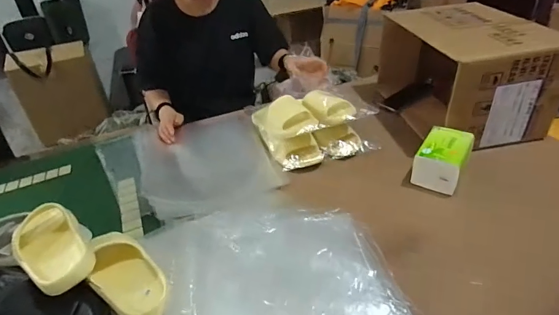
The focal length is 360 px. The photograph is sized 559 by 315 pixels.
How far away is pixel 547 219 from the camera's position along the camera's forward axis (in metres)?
0.79

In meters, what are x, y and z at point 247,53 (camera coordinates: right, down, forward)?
(-0.104, -0.340, 1.195)

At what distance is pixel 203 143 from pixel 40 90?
148.7 centimetres

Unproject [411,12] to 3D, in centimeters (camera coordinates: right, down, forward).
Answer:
(35.9, -39.2, 98.7)

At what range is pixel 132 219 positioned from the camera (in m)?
0.75

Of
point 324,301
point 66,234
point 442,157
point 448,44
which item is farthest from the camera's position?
point 448,44

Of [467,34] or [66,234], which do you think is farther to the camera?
[467,34]

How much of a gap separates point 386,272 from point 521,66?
505mm

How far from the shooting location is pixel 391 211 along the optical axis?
719mm

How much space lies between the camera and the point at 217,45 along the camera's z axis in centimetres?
111.2

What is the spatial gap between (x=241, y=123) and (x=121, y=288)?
0.57 meters

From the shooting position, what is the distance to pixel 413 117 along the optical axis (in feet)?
3.20

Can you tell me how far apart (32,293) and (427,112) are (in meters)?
0.93

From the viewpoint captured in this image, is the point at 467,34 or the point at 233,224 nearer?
the point at 233,224

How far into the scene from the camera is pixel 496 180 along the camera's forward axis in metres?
0.88

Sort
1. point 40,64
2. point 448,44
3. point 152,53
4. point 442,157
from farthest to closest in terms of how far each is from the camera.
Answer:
point 40,64
point 152,53
point 448,44
point 442,157

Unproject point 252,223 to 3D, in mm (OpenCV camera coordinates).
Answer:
(-48, 119, 656)

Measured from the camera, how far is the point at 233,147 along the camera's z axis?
3.130 ft

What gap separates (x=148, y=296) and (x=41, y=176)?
538 millimetres

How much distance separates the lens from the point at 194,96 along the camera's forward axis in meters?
1.11

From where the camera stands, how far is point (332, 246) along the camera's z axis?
61.3cm

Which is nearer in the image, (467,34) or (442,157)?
(442,157)

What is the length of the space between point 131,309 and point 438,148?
62.6cm
